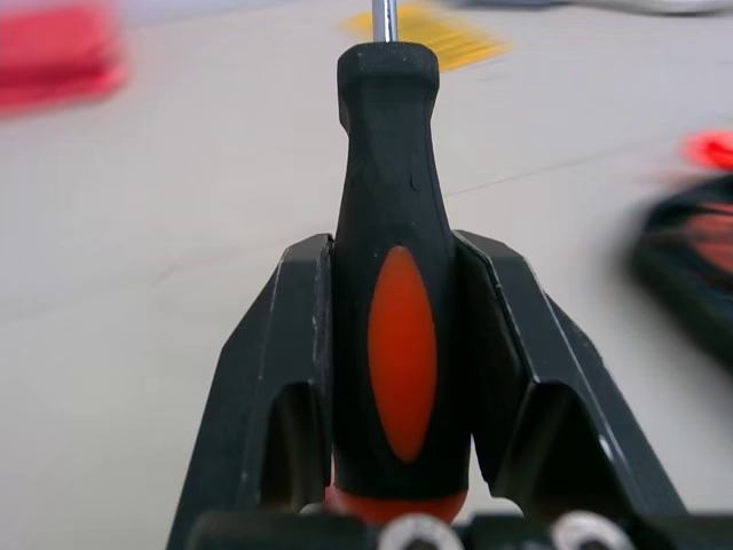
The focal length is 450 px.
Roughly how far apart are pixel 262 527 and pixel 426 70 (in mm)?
79

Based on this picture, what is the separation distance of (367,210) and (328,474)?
4.2 cm

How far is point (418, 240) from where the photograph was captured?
2.91 inches

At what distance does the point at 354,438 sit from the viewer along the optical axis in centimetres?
6.9

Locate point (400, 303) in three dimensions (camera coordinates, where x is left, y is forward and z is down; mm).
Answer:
(-5, 70, 5)

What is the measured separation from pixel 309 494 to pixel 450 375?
0.088ft

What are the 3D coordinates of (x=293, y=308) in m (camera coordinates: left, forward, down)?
(0.010, 0.062, 0.005)

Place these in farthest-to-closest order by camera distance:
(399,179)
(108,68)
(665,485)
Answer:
(108,68), (399,179), (665,485)

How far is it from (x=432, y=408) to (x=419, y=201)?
3.4cm

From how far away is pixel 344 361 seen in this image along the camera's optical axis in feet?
0.230

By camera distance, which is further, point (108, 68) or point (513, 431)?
point (108, 68)

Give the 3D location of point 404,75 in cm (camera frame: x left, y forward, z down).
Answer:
(-0.7, 8.3, -3.7)

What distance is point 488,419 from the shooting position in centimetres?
6.5

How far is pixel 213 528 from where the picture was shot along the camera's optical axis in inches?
1.95

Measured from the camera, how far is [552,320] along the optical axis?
2.41 inches

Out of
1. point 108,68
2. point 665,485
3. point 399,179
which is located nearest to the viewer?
point 665,485

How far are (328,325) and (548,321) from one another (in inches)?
1.24

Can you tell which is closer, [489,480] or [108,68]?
[489,480]

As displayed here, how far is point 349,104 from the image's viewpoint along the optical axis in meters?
0.084

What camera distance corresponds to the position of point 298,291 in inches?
2.54

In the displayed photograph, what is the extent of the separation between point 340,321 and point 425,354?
0.014m

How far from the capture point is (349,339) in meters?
0.070

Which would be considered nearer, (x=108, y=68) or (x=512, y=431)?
(x=512, y=431)
